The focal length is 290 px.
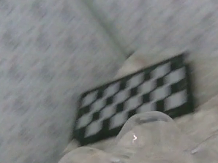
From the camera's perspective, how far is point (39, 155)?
864 millimetres

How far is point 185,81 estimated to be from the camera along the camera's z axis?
682 mm

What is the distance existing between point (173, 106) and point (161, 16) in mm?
264

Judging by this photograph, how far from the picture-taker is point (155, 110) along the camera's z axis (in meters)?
0.68

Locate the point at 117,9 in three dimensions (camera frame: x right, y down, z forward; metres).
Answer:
(0.028, -0.210, 0.869)

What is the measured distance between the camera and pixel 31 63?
32.80 inches

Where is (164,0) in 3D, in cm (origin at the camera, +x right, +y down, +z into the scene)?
(14.1, -20.1, 72.4)

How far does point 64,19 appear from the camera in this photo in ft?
2.91

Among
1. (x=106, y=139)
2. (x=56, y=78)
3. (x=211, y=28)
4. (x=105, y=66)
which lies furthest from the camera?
(x=105, y=66)

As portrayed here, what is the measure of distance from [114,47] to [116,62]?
0.05 meters

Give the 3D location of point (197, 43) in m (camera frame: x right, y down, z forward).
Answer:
(0.242, -0.105, 0.772)

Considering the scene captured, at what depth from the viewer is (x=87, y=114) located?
82.8cm

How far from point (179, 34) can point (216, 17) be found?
0.472 ft

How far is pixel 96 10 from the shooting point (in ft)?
3.03

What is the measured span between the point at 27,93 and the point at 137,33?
369 millimetres

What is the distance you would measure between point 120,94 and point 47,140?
26.7 cm

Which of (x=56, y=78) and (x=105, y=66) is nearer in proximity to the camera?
(x=56, y=78)

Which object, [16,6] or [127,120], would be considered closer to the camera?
[127,120]

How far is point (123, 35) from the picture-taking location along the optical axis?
0.97 metres

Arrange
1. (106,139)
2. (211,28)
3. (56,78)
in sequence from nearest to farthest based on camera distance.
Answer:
(211,28), (106,139), (56,78)

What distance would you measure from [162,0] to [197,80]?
0.716ft

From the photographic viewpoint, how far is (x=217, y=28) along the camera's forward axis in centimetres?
68.5

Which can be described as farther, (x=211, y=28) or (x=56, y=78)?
(x=56, y=78)
